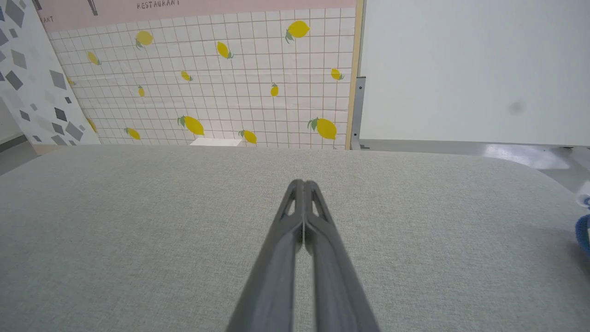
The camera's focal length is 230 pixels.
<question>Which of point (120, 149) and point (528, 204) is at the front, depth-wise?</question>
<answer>point (528, 204)</answer>
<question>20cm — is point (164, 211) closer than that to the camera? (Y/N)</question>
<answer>N</answer>
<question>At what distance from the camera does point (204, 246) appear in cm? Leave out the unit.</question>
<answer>24.4</answer>
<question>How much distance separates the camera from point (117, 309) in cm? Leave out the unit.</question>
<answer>19.3</answer>
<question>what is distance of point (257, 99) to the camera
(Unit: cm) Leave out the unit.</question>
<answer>90.6</answer>
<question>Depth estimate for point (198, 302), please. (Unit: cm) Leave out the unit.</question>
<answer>19.6</answer>
